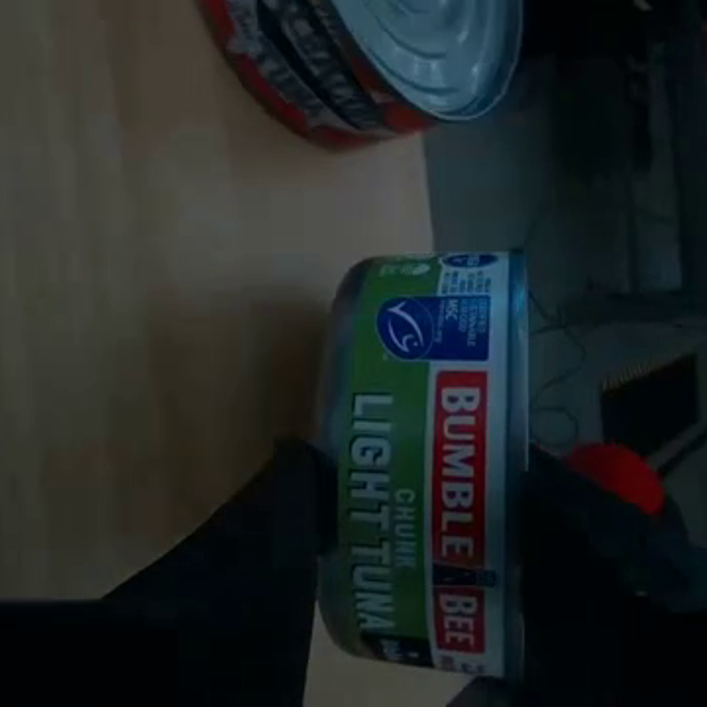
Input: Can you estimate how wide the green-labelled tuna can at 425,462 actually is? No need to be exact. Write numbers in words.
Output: One inch
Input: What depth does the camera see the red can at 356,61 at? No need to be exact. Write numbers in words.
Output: Five inches
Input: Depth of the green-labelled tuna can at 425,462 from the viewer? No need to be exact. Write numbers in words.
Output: Four inches
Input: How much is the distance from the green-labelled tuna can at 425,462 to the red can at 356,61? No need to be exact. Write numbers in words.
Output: Three inches
